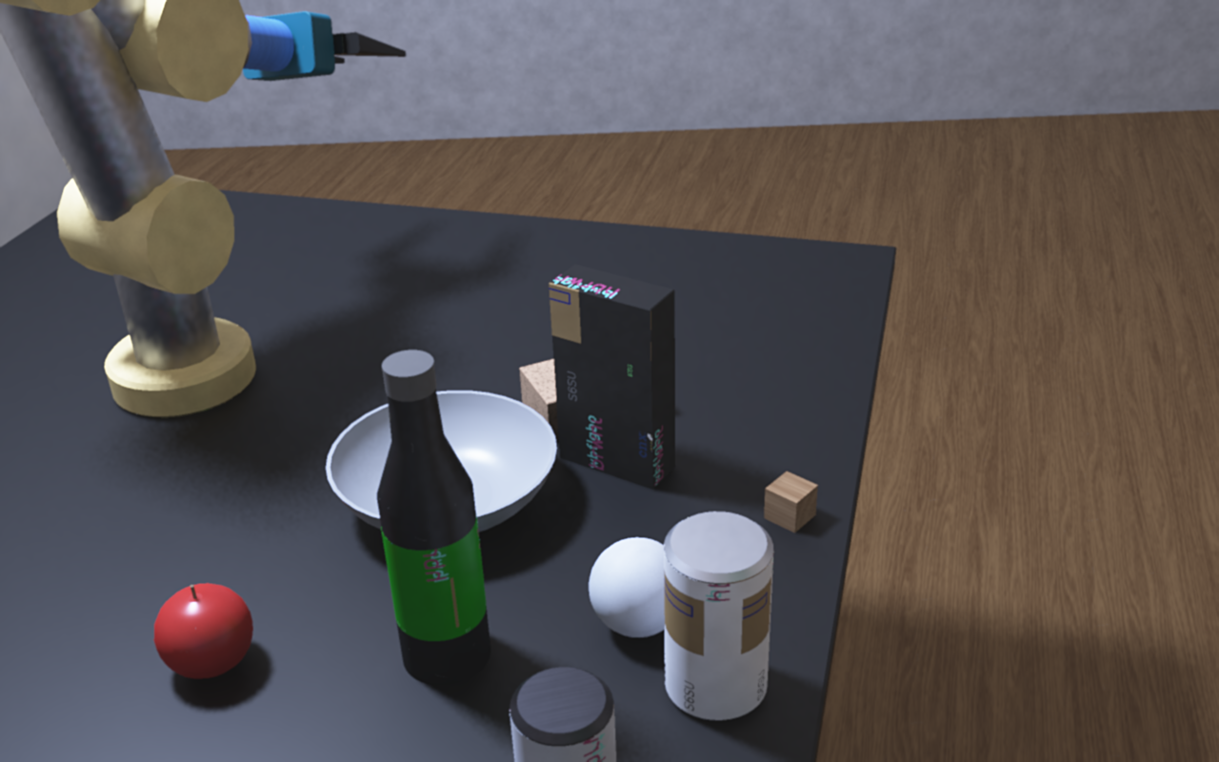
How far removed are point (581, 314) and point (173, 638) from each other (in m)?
0.367

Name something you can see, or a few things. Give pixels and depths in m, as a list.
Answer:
- ball (629,588): 0.831 m
- bottle (430,532): 0.770 m

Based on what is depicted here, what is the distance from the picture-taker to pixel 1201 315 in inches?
103.72

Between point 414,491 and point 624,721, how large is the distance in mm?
202

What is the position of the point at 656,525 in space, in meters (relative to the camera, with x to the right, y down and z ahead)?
(0.036, 0.111, 0.973)

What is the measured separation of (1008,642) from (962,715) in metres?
0.170

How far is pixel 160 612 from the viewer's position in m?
0.834

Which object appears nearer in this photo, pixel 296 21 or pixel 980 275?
pixel 296 21

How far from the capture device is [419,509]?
76.2 centimetres

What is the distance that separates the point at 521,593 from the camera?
0.911 m

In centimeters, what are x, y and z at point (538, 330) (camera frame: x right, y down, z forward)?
(-6.9, -5.0, 123.5)

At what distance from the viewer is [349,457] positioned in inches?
39.59

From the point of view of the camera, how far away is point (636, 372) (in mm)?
960

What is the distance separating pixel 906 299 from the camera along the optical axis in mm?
2732

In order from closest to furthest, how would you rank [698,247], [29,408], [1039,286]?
[29,408] → [698,247] → [1039,286]

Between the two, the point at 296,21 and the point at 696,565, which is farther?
the point at 296,21

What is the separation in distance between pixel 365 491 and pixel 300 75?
1.368 ft

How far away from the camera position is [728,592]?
0.742 meters
